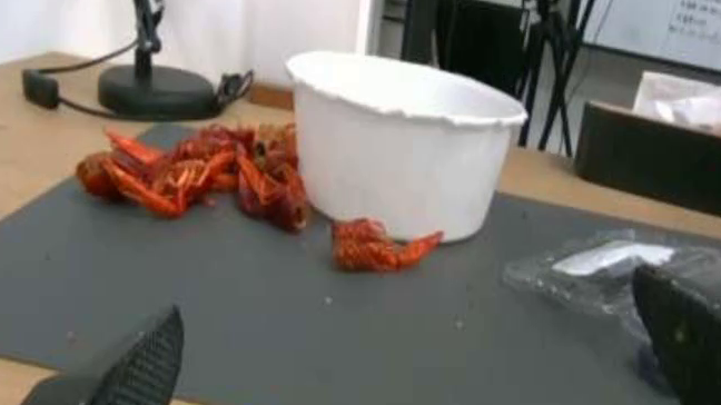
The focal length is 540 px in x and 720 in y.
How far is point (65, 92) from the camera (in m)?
0.692
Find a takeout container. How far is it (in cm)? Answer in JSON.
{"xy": [402, 141], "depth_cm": 42.3}
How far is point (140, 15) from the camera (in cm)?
67.7
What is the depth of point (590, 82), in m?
2.600
